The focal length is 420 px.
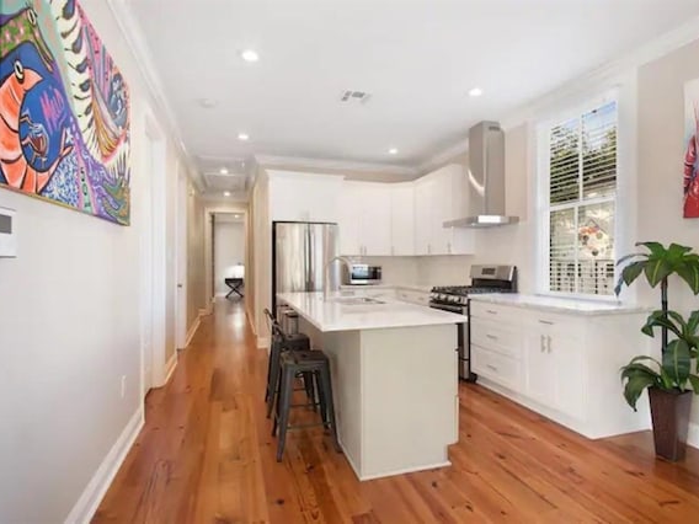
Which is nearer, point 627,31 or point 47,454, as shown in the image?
point 47,454

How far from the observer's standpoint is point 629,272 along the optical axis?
2.67m

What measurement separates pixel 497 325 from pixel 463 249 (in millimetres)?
1542

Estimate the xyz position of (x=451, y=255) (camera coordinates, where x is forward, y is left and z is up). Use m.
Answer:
(5.46, -1.34, 0.09)

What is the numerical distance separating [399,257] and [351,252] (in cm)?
88

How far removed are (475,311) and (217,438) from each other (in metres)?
2.56

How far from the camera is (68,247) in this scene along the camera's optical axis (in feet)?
6.13

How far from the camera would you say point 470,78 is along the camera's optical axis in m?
3.48

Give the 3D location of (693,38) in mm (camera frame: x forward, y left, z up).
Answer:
(2700, -2288, 1485)

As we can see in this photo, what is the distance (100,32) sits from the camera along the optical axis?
229 cm

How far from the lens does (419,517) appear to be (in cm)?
200

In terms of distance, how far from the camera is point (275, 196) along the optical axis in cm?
564

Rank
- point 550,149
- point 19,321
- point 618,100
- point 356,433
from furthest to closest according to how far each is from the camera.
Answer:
point 550,149, point 618,100, point 356,433, point 19,321

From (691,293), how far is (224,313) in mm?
8853

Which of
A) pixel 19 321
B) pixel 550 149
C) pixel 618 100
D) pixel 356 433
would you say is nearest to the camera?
pixel 19 321

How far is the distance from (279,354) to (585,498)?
6.98 feet

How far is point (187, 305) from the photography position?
21.3 feet

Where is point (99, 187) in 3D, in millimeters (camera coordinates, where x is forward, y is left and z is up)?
(2189, 1283, 383)

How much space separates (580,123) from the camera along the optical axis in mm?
3713

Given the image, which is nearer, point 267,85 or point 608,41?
point 608,41

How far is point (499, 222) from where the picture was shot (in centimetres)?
429

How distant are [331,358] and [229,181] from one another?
6.21 m

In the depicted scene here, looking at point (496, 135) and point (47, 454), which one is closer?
point (47, 454)
